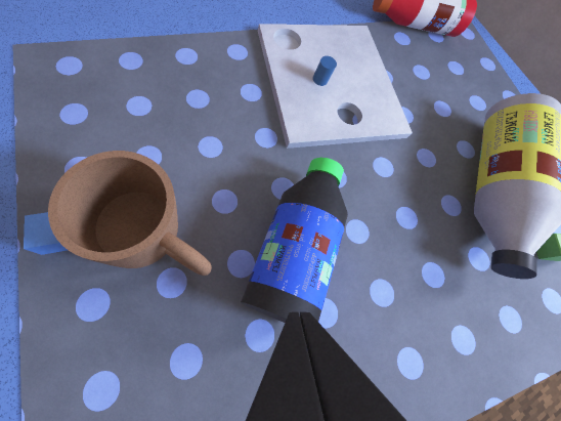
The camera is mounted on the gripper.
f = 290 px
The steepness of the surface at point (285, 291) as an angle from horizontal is 13 deg.
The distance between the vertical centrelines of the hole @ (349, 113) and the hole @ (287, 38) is 5 in.
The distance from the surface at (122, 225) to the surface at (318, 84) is 10 in.
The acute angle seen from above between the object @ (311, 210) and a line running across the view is 70 deg.
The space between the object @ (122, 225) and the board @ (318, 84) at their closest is 5 in.
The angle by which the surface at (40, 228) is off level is 0 deg.
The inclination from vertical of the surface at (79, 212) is 3 deg.
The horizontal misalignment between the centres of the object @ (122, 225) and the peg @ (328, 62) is 10 in.
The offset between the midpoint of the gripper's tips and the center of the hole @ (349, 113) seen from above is 9 in.
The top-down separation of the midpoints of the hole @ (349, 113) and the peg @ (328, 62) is 2 in.
